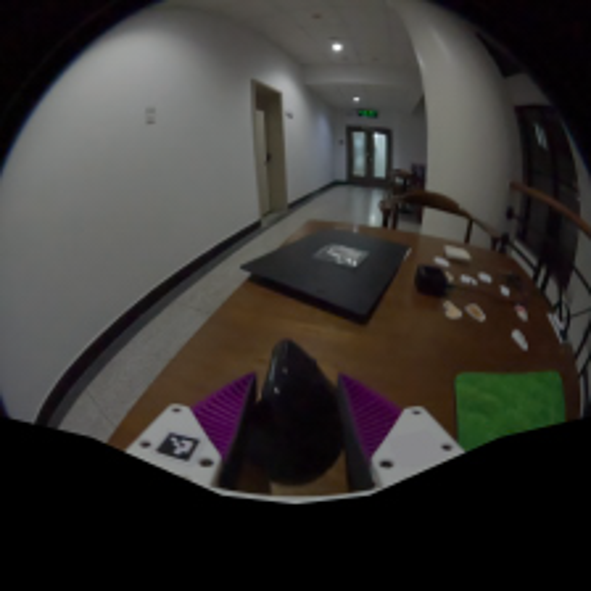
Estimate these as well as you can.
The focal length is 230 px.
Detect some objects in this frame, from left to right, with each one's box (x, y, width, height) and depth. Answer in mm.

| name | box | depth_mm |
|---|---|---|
| black laptop | [243, 230, 166, 92] | 366 |
| door | [256, 111, 16, 105] | 2829 |
| door | [348, 127, 42, 60] | 5160 |
| wooden chair | [380, 190, 121, 61] | 855 |
| small white piece | [443, 245, 29, 16] | 426 |

